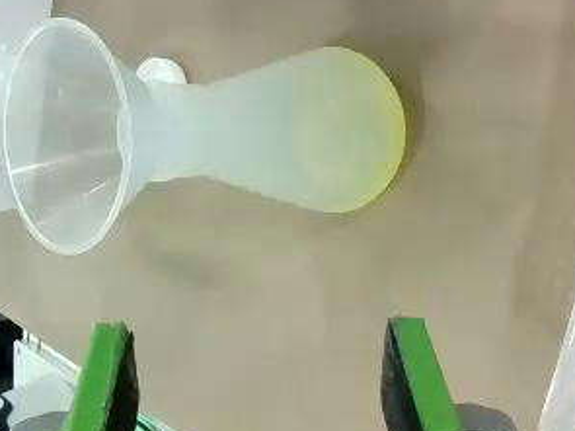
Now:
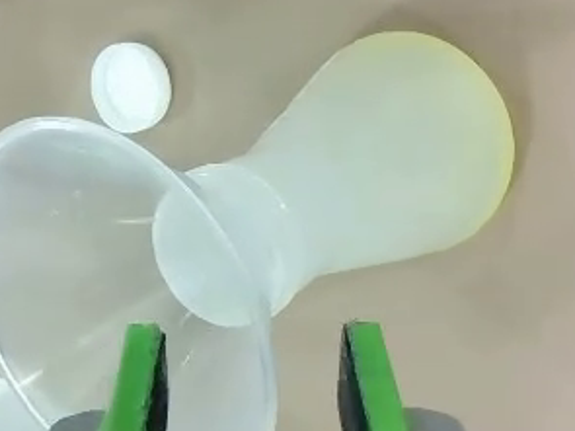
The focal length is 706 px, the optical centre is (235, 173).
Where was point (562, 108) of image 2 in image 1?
[447, 107]
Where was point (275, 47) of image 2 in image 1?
[258, 64]
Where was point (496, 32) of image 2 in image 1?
[403, 51]
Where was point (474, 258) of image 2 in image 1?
[383, 225]
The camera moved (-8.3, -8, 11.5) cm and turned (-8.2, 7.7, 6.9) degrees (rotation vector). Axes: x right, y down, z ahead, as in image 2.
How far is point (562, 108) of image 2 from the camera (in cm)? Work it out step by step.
In image 1: (447, 107)
Lens distortion: too large to triangulate
Depth ≈ 29.0 cm
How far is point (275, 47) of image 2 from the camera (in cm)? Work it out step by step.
In image 1: (258, 64)
Lens distortion: small
Corrected for the turn = (258, 64) rotated by (8.2, -7.7, -6.9) degrees = (142, -40)
Parallax in x = 142 - 275 = -133 px
Pixels from centre = 142 - 235 = -93 px
Depth = (focal length × move right - pixels from centre × move ahead) / parallax = (706 × (-8.3) - (-93) × 11.5) / (-133) = (-5859.8 - (-1069.5)) / (-133) = -4790.3 / (-133) = 36.0 cm
